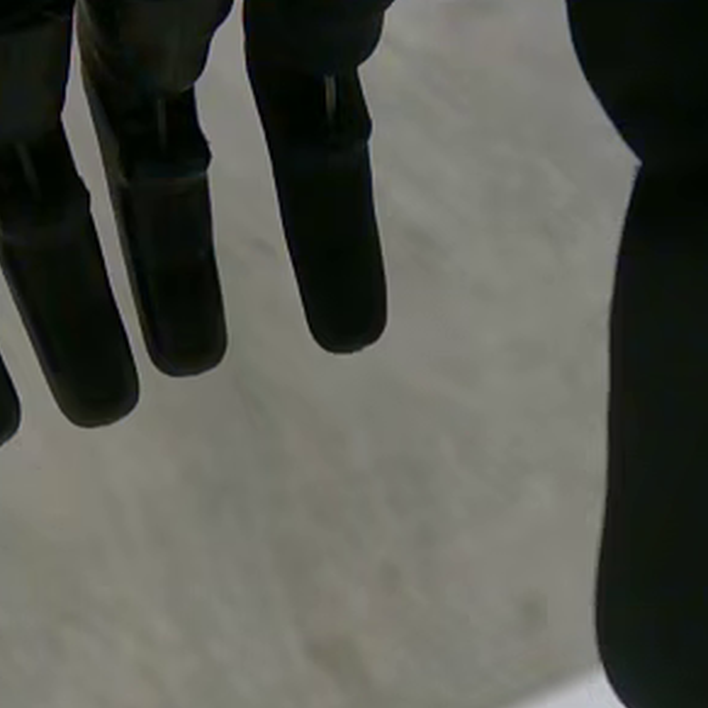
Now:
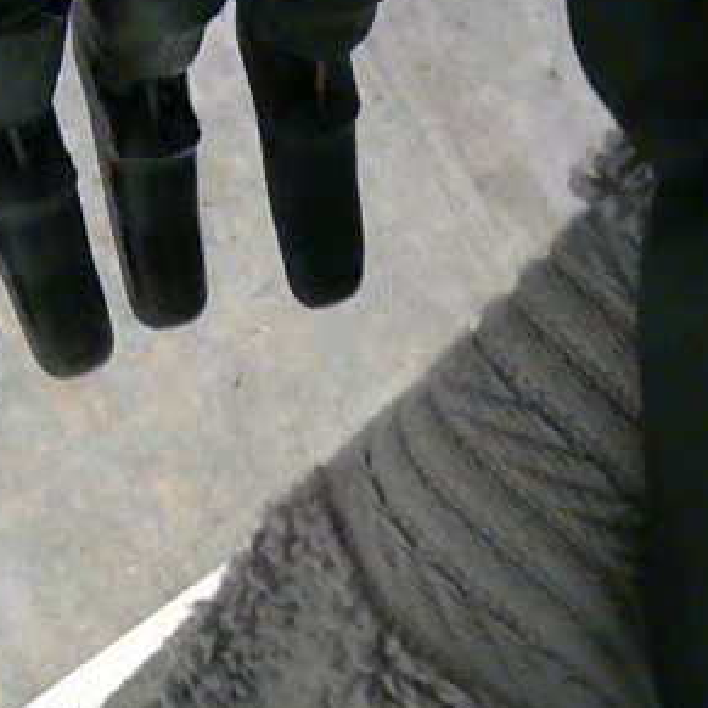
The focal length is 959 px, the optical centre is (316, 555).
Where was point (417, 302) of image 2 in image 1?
out of view
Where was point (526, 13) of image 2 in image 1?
[380, 519]
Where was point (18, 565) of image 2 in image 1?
out of view
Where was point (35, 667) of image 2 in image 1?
out of view
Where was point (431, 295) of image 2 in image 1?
out of view
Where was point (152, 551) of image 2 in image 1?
out of view
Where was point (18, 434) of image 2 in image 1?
out of view
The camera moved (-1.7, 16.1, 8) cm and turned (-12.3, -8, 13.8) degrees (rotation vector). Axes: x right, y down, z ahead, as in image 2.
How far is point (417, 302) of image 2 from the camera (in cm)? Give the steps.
Match in image 1: out of view, so can't triangulate
Depth by eye: about 68.4 cm
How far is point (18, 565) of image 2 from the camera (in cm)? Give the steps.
Match in image 1: out of view, so can't triangulate
Depth by eye: about 66.4 cm
